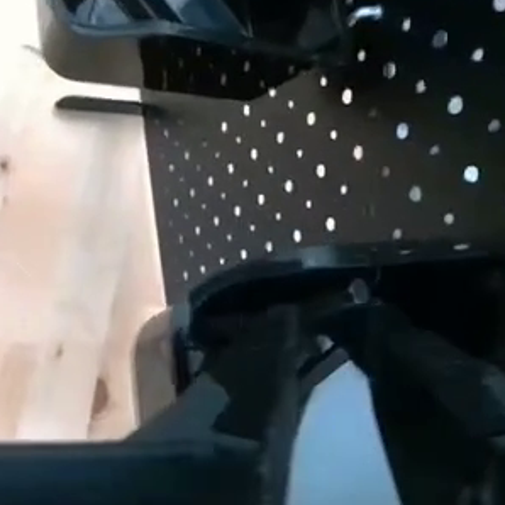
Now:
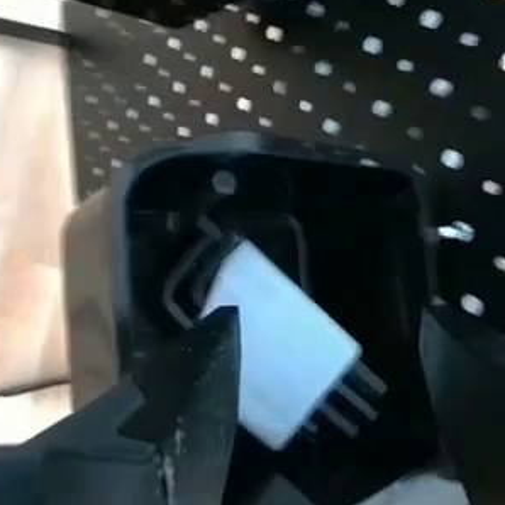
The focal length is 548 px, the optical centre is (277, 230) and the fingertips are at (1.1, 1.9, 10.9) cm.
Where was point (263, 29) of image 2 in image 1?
[338, 92]
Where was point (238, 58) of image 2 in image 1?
[312, 123]
